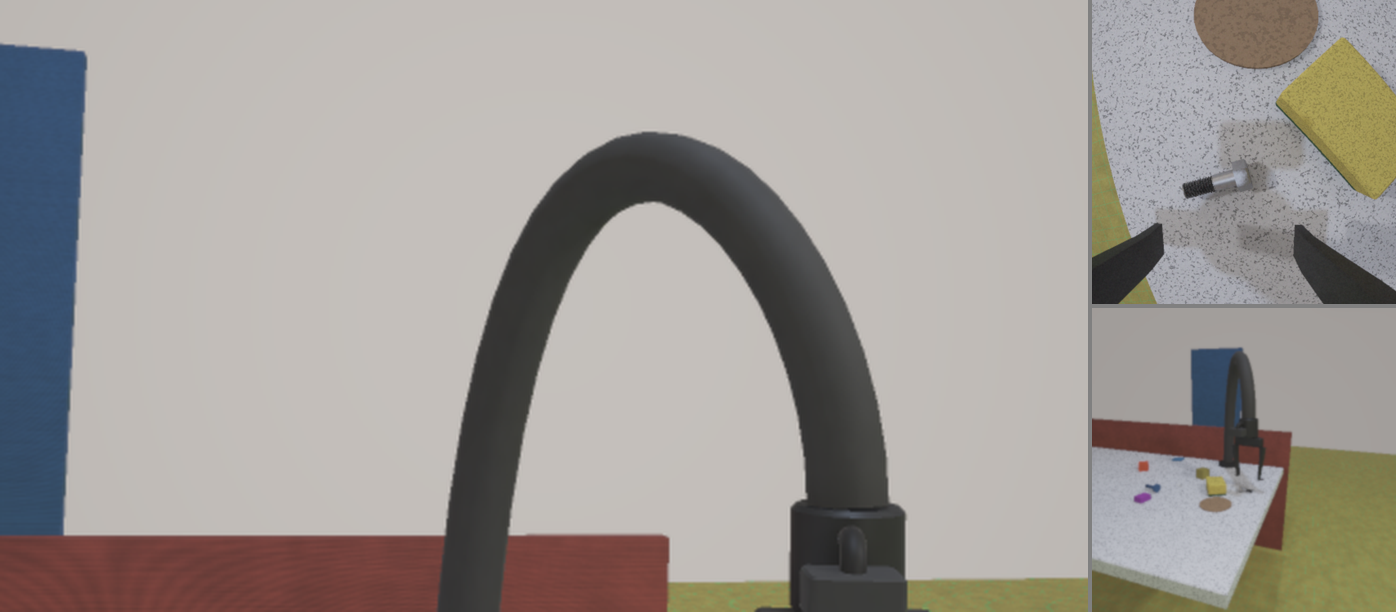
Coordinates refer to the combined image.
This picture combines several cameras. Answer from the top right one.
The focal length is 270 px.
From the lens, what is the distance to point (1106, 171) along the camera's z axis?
2.670ft

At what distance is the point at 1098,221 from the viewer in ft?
2.693

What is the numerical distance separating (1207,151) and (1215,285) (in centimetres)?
10.6

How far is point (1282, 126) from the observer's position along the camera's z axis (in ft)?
0.618

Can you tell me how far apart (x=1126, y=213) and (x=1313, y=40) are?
197 mm

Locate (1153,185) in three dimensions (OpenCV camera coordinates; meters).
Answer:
(-0.068, 0.024, 0.192)

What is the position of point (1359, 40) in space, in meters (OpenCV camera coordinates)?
(0.091, -0.089, 0.185)

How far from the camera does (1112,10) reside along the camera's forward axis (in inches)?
7.40

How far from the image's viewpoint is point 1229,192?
0.191 metres

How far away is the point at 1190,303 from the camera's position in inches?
7.67

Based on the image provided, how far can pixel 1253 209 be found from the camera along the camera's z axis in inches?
7.51

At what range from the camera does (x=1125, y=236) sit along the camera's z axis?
0.820 meters
